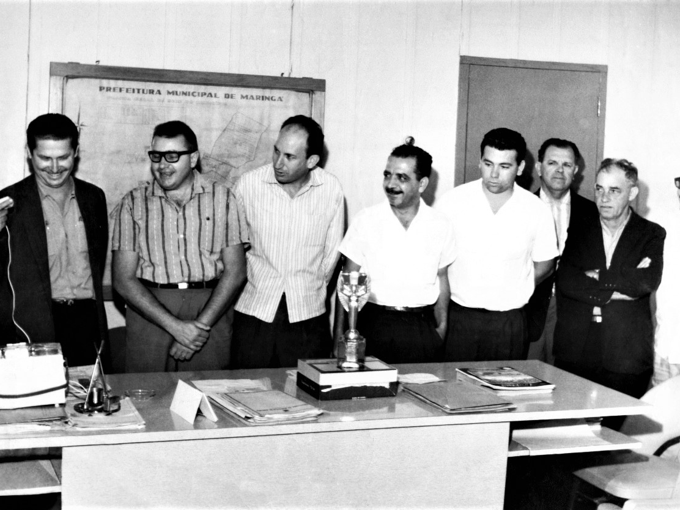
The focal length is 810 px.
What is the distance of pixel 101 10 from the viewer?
12.3 ft

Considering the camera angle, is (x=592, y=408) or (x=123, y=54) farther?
(x=123, y=54)

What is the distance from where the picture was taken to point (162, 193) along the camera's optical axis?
3.49m

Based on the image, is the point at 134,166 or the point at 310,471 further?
the point at 134,166

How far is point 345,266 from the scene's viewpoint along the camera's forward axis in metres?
3.69

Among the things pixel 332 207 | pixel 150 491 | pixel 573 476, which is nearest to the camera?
pixel 150 491

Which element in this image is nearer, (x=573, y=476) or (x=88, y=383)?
(x=88, y=383)

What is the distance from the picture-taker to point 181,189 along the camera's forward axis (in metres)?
3.50

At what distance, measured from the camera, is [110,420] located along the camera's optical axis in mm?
2197

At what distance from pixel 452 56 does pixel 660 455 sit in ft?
7.44

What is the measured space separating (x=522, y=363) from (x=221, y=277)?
1.32 meters

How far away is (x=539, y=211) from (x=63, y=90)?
227cm

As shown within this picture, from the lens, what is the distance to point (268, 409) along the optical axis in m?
2.33

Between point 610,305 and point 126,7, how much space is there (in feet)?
8.89

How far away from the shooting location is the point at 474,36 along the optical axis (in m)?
4.32

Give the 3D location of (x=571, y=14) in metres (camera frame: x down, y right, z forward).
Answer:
(-1.33, 1.28, 4.48)

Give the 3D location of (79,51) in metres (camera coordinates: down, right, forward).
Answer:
(-0.94, -1.20, 3.74)

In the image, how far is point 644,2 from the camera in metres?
4.55

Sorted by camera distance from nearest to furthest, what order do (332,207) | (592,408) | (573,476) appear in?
1. (592,408)
2. (573,476)
3. (332,207)

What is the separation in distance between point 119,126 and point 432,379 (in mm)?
1972

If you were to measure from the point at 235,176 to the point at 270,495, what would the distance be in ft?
6.71

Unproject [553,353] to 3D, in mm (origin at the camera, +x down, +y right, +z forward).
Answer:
(509, 1099, 4176)

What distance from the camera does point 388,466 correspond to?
2.43 metres
